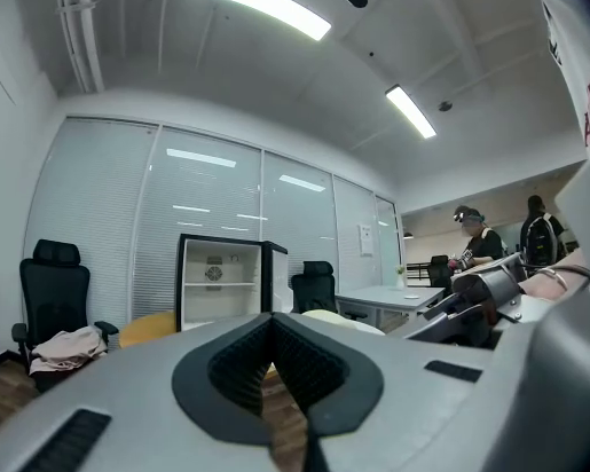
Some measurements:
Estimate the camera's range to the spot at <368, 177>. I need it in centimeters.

I'd say 297.7 centimeters.

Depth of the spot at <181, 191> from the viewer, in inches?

Approximately 47.8 inches.

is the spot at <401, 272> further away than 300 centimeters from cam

no

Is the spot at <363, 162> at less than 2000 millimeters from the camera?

no

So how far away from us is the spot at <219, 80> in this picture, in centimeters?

That's 156.7 centimeters.

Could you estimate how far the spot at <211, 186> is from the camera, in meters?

1.372 meters, roughly.

